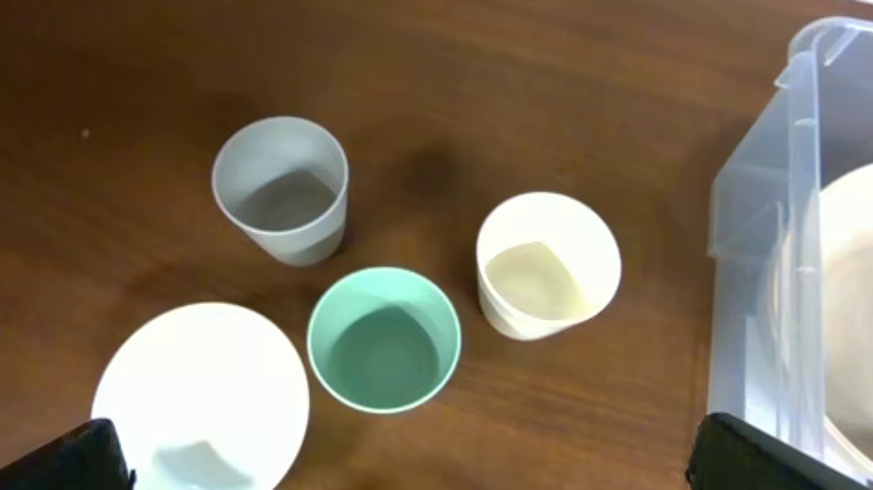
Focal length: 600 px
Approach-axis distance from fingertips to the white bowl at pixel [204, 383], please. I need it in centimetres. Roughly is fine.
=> 23cm
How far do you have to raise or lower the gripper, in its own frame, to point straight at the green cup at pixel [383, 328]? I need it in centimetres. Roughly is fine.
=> down by 15cm
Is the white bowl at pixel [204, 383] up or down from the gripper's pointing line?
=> down
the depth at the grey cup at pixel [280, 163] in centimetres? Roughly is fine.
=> 39cm
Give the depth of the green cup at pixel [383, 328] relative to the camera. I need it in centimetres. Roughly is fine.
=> 38cm
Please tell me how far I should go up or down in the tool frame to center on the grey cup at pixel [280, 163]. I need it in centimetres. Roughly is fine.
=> down by 5cm
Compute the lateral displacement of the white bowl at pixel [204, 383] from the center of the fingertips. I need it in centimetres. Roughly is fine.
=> left by 13cm
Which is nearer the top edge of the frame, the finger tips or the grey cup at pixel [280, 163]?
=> the grey cup at pixel [280, 163]
